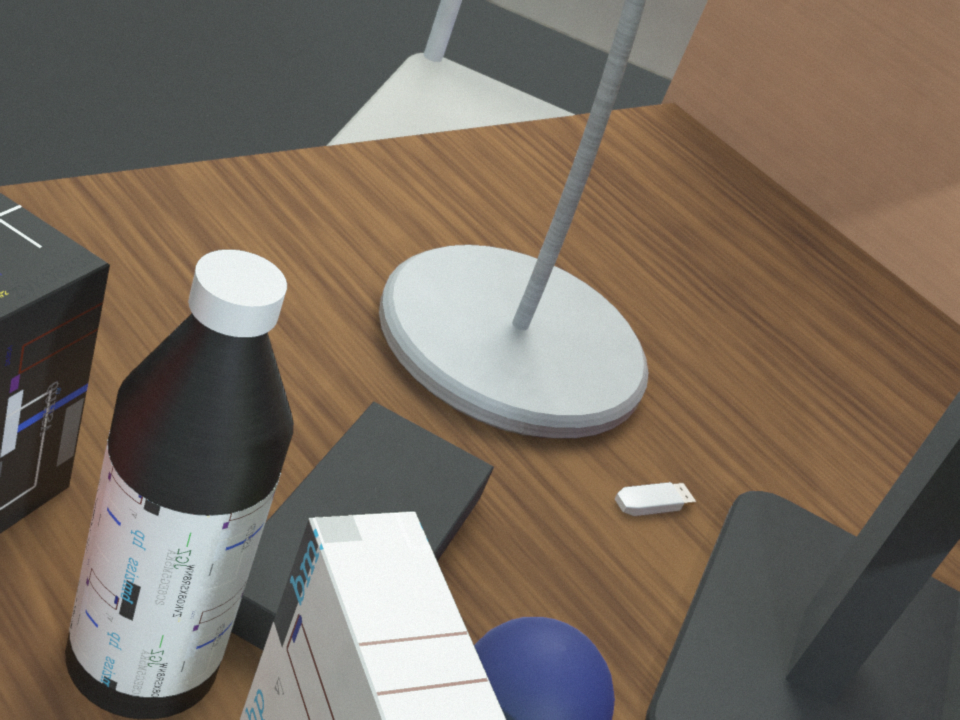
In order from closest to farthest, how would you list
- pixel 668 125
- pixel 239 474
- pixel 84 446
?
pixel 239 474
pixel 84 446
pixel 668 125

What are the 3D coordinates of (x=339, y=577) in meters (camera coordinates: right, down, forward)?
(-0.041, 0.064, 0.388)

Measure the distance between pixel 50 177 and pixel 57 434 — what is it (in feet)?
5.711

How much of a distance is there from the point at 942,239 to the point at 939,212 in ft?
0.068

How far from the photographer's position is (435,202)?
906mm

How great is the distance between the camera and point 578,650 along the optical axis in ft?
1.763

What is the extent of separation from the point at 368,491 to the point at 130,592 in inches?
6.59

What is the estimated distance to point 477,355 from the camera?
2.474 ft

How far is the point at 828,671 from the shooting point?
0.631m

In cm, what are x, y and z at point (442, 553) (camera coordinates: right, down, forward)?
(-1.8, 9.5, 64.6)

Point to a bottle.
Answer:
[183, 497]

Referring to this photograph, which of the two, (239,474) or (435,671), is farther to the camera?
(239,474)

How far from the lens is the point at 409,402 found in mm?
731

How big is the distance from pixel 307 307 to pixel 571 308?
0.167m

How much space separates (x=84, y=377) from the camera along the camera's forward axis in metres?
0.562

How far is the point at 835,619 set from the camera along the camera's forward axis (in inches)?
24.22

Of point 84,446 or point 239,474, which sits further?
point 84,446

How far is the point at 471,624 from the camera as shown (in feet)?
2.033
